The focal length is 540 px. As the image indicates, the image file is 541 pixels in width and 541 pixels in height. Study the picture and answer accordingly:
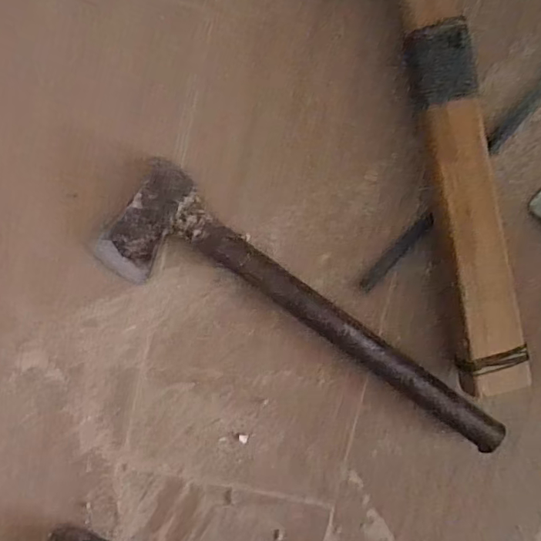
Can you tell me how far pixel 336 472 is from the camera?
367 mm

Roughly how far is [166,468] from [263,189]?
198mm

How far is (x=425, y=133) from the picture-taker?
0.314 meters

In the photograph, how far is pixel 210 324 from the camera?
1.135 feet

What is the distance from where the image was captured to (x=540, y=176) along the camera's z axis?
336 millimetres

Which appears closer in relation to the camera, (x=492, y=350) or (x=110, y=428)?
(x=492, y=350)

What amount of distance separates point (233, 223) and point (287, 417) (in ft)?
0.441

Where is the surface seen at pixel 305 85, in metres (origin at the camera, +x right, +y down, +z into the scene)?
(0.021, -0.110, 0.319)

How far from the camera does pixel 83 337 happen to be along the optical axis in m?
0.348

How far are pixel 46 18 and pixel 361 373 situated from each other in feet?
0.950

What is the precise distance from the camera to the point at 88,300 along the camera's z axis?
1.132ft

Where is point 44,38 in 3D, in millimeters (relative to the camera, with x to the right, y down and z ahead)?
(-134, -137, 317)

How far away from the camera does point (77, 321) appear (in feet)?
1.136

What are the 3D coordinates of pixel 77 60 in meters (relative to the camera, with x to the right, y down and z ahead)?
(-0.114, -0.124, 0.317)

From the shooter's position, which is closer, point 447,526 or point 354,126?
point 354,126

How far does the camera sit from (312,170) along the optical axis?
33.0 centimetres

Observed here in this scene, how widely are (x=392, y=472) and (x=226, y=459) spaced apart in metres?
0.114

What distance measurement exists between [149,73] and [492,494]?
35.8 cm

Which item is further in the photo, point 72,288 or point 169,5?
point 72,288

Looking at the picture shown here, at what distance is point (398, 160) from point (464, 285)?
84mm

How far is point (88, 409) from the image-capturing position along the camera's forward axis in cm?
35.5
